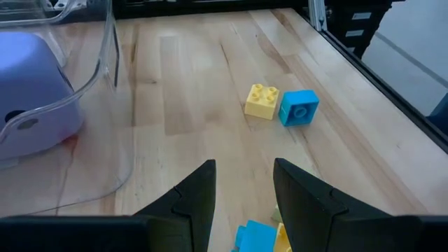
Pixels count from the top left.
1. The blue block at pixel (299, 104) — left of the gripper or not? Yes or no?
No.
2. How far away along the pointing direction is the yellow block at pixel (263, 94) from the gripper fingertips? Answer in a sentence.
Moving straight along its axis, the tool tip reaches the level of the yellow block at pixel (263, 94) after 15.2 cm.
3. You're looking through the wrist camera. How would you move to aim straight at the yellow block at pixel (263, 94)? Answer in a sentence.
The in-plane displacement between the gripper axis and the yellow block at pixel (263, 94) amounts to 3.1 cm to the right and 0.4 cm up.
